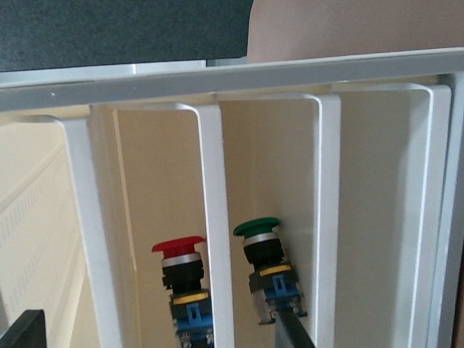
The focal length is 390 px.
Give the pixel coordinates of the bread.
The camera can't see the bread from here.
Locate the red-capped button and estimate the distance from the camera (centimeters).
column 184, row 292, 27.2 centimetres
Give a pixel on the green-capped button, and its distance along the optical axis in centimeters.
column 267, row 272, 28.7 centimetres
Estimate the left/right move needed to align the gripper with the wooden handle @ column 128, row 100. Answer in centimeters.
I can't spot any wooden handle.
